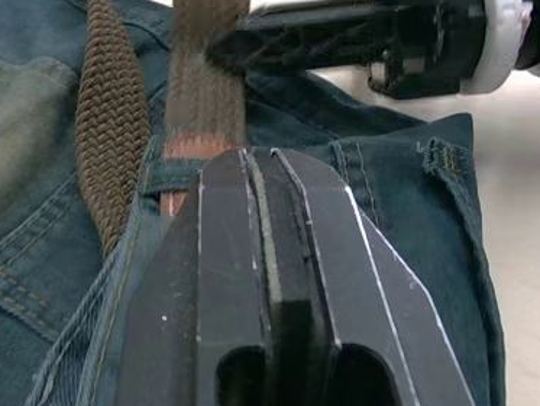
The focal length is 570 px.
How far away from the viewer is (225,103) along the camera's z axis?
0.232 meters

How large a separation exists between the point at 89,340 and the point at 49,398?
0.019m

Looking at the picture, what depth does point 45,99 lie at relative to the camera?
9.35 inches

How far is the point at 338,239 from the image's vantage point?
68 mm

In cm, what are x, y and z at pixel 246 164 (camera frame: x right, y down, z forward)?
(-0.3, -0.6, 8.2)

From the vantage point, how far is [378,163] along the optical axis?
223mm

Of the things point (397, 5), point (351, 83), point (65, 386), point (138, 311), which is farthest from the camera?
point (351, 83)

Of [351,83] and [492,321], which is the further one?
[351,83]

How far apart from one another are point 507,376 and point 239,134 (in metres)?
0.132

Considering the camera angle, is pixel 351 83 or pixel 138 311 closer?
pixel 138 311

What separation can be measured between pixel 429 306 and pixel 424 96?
19.3cm

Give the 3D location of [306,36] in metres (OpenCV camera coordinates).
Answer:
(0.015, -0.068, 0.228)

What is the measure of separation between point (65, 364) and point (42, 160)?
0.090m

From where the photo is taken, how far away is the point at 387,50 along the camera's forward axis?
23.1cm

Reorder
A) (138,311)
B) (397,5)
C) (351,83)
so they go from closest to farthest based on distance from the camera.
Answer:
1. (138,311)
2. (397,5)
3. (351,83)

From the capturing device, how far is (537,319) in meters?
0.228

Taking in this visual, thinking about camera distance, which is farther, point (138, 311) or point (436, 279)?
point (436, 279)

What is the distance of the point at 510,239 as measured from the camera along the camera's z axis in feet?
0.818

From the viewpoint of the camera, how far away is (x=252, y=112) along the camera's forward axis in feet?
0.837

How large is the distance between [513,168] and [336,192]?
0.743 ft

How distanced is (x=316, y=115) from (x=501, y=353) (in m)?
0.122

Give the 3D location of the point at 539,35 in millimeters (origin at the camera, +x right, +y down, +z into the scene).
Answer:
(108, -67, 227)

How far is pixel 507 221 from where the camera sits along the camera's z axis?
255 millimetres
